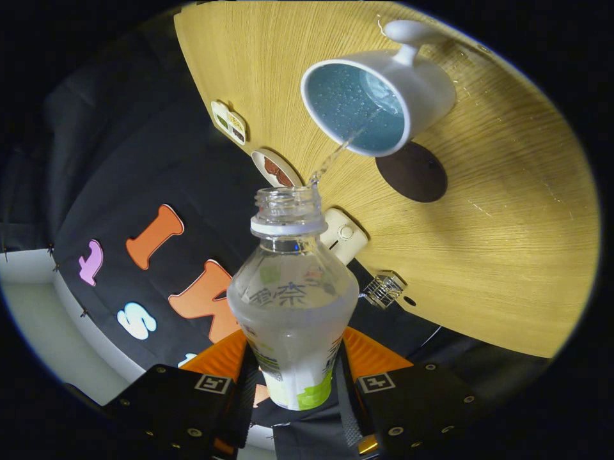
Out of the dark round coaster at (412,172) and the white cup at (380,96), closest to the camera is the white cup.
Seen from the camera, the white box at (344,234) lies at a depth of 414 millimetres.
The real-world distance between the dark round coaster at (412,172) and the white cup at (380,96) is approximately 111 millimetres.
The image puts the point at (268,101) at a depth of 275 millimetres.
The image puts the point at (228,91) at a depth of 308 millimetres.
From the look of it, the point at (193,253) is 641 millimetres from the camera.
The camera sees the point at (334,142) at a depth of 278 millimetres.
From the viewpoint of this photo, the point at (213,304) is 639 millimetres away.
